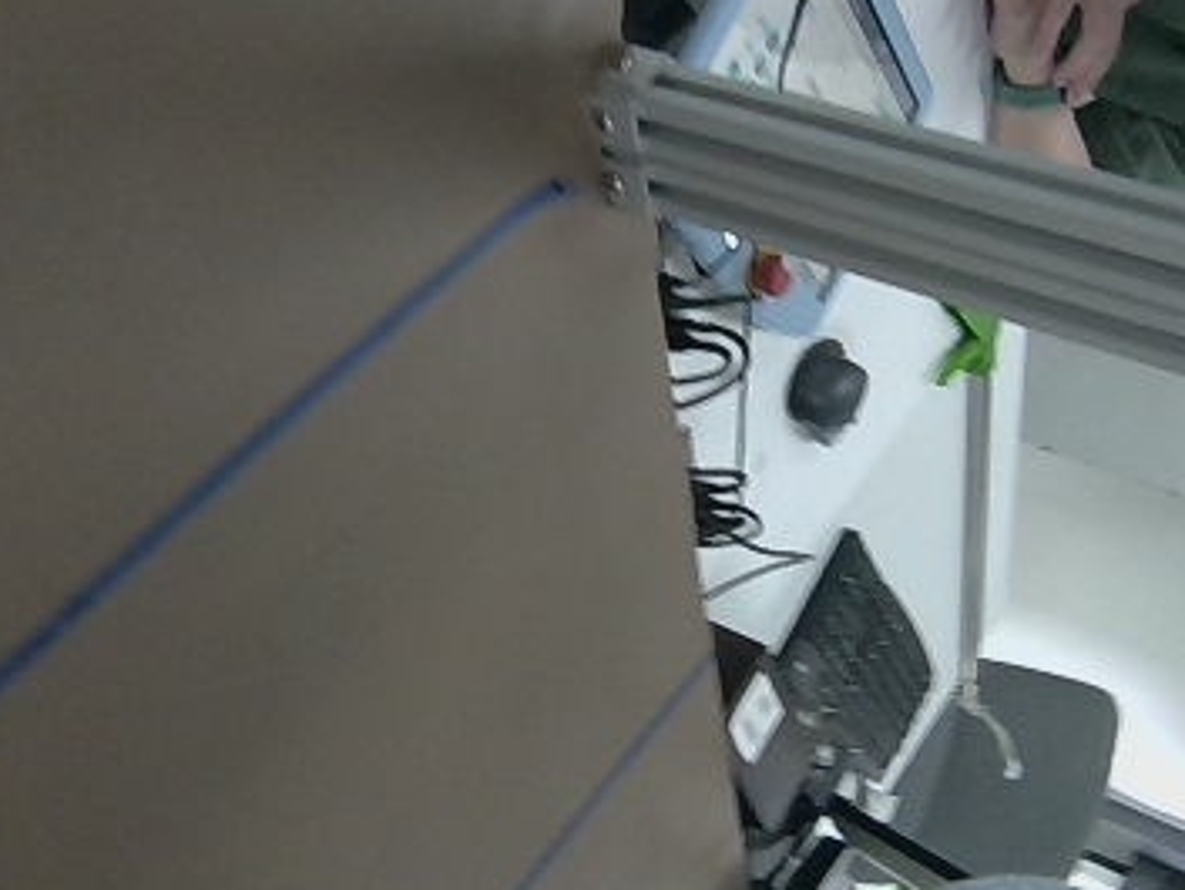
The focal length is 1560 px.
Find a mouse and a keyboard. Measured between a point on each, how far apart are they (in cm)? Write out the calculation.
Mouse: at (824, 394), depth ≈ 117.1 cm
Keyboard: at (854, 673), depth ≈ 148.7 cm
Offset in the image plane ≈ 24.8 cm
Depth offset = 148.7 − 117.1 = 31.6 cm
Straight-line distance = √(offset in the image plane² + depth offset²) = √(24.8² + 31.6²) = 40.2 cm
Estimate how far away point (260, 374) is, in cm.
54.6
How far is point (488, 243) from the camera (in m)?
0.63
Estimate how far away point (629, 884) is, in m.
0.99
